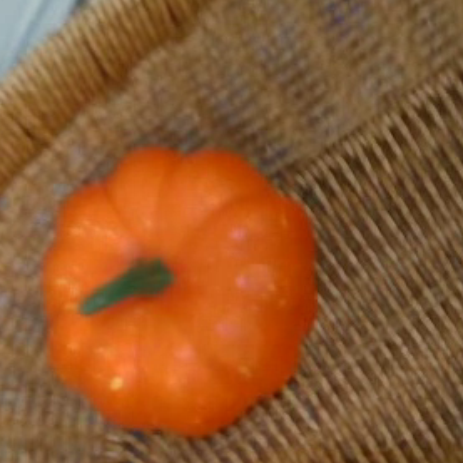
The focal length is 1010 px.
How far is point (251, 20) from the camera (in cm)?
29.4
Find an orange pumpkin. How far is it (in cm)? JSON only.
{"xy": [183, 290], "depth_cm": 26.7}
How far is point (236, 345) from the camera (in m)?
0.266
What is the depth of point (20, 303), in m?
0.300
